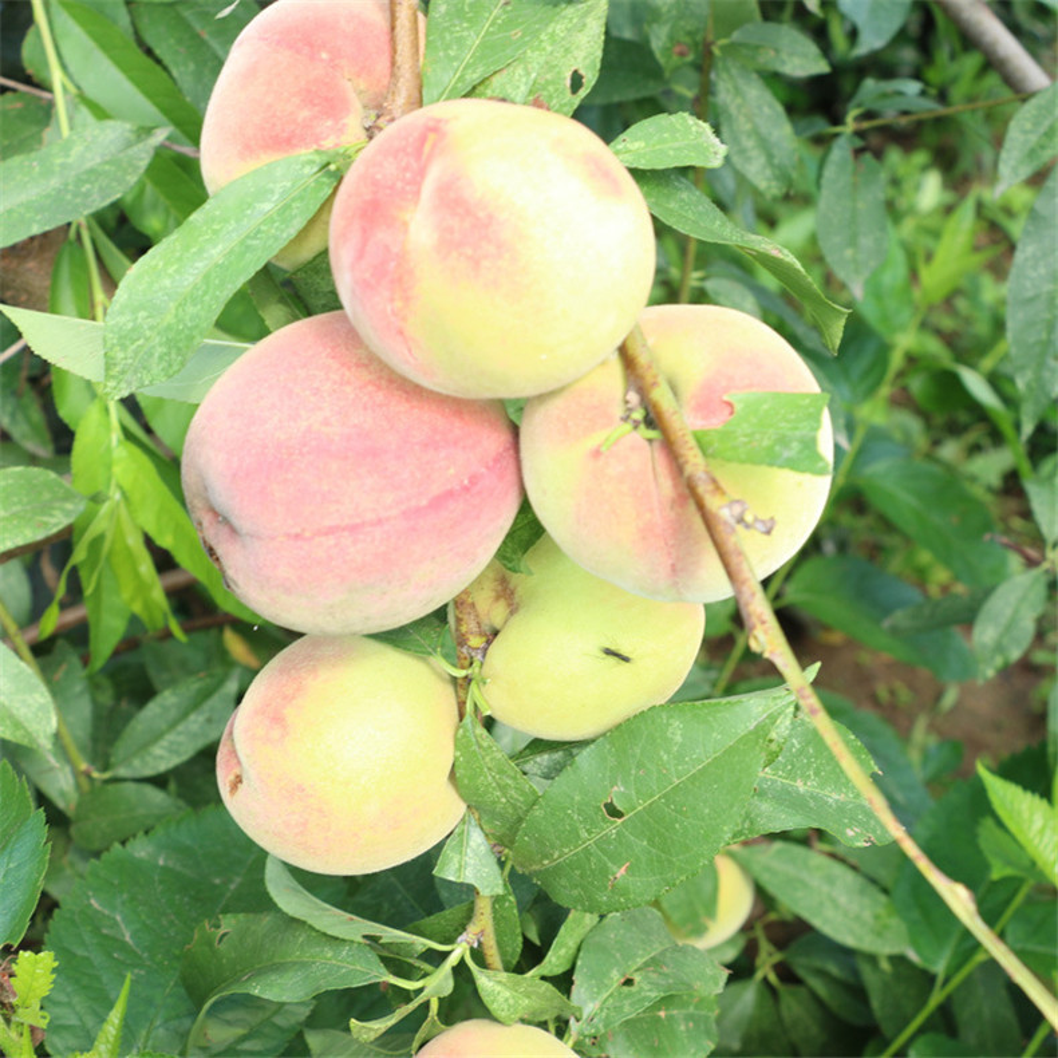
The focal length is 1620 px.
will need to grip the yellow peach located at <490, 247>, how wide is it Answer: Approximately 0.063m
For the peach located at <346, 482>, is its width over 0.1m? True or false? Answer: False
Measure the width of the green leaf located at <647, 801> from the image. Answer: Approximately 0.037m
Estimate, in the real 3D scene, the distance from the peach located at <346, 482> to the yellow peach located at <490, 247>. Answer: Approximately 0.060m
what depth is the peach located at <346, 482> at Answer: Approximately 0.338m
